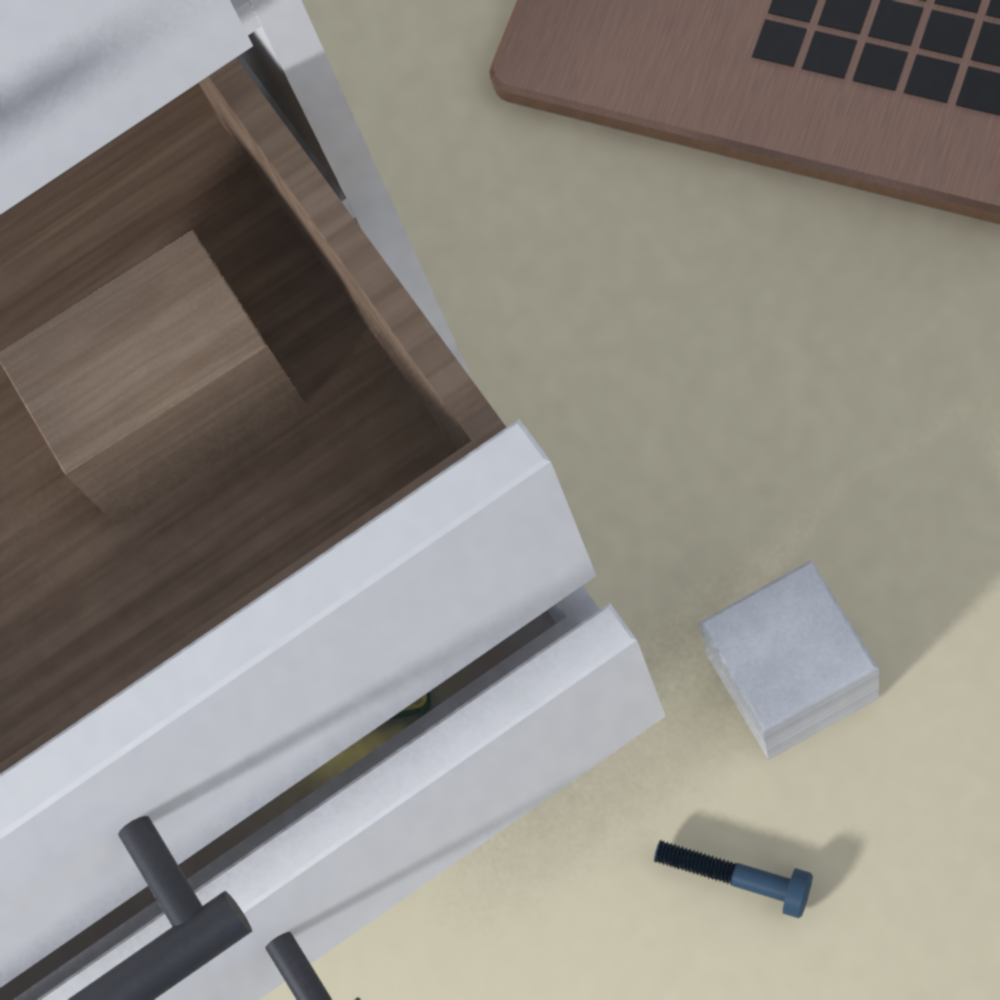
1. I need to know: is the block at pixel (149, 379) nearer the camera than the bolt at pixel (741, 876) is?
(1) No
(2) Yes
(2)
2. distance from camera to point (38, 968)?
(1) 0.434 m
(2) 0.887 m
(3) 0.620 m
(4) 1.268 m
(3)
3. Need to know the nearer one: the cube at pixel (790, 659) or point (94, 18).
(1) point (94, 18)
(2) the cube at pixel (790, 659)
(1)
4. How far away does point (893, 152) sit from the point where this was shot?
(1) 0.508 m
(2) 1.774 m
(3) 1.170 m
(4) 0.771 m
(4)
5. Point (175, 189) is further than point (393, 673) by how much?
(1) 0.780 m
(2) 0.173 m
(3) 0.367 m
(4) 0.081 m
(4)
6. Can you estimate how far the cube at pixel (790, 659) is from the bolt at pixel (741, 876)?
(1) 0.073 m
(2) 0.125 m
(1)
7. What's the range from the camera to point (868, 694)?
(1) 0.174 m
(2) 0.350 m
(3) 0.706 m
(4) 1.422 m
(3)
